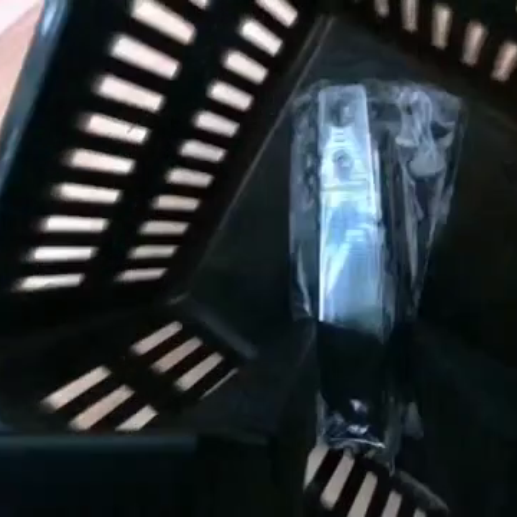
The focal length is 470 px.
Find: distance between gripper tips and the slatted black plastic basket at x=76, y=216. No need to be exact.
About 0.07 m straight-line.
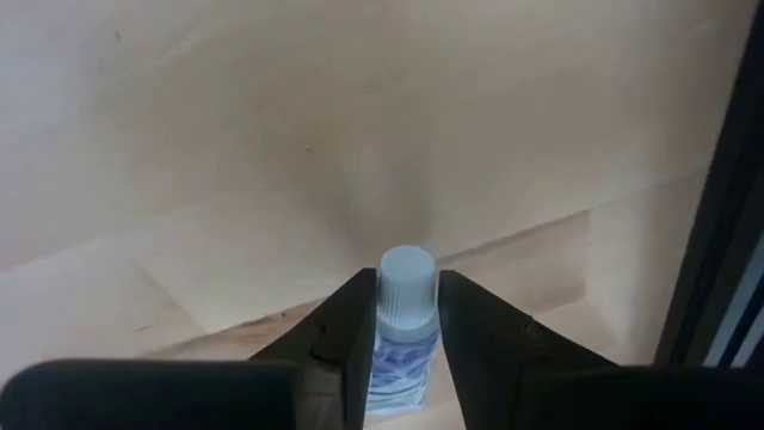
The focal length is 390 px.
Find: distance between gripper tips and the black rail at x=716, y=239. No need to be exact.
About 0.11 m straight-line.
